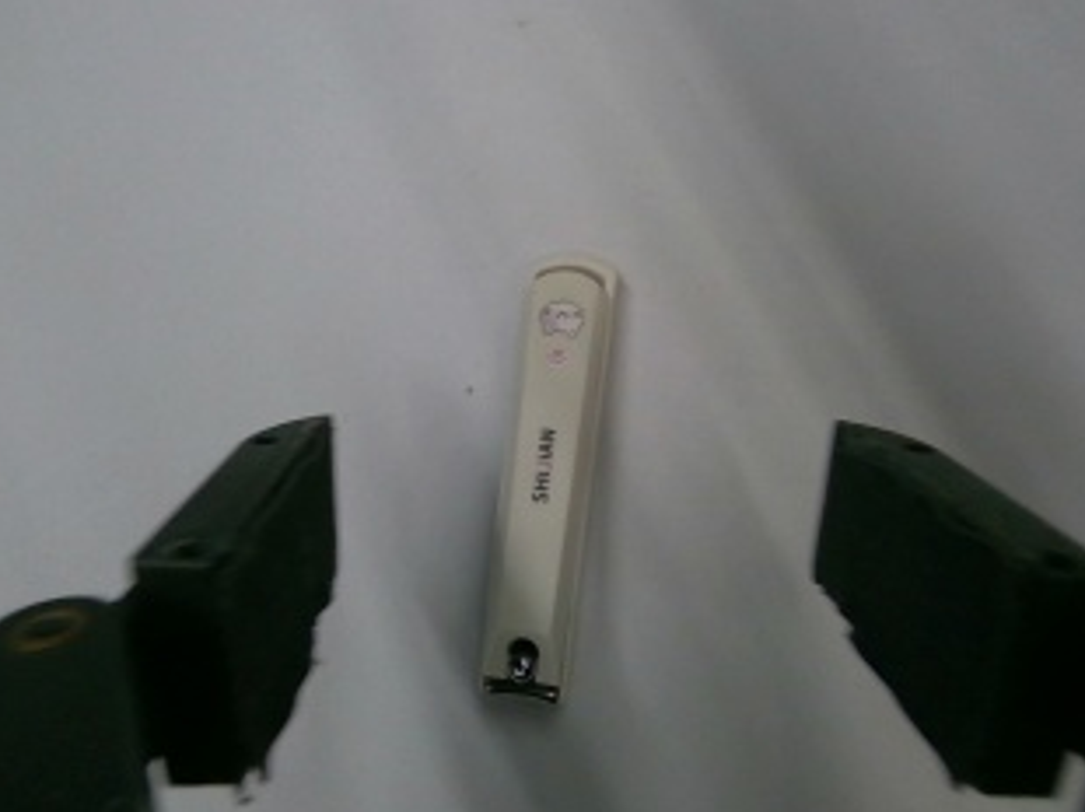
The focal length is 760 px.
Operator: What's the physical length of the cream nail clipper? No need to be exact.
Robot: close to 7 cm
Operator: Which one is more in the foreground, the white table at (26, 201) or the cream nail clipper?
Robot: The cream nail clipper is closer.
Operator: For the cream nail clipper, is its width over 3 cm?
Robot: no
